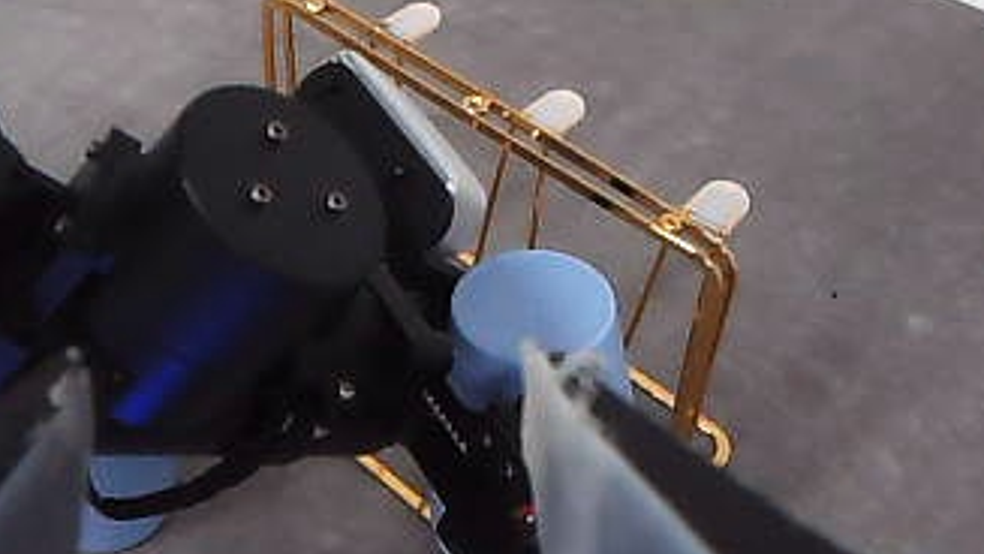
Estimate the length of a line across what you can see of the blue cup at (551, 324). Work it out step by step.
Physical size ≈ 4.4 cm
Endpoints: (457, 333), (619, 319)
Apparent size = √((619 - 457)² + (333 - 319)²) = 163 px
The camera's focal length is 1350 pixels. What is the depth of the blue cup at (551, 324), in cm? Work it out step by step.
Depth = focal length × physical size / apparent size = 1350 × 4.4 / 163 = 36.4 cm
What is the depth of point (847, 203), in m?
0.72
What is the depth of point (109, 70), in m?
0.79
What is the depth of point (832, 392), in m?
0.63
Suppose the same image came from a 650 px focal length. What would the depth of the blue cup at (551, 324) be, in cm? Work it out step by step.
Depth = focal length × physical size / apparent size = 650 × 4.4 / 163 = 17.5 cm
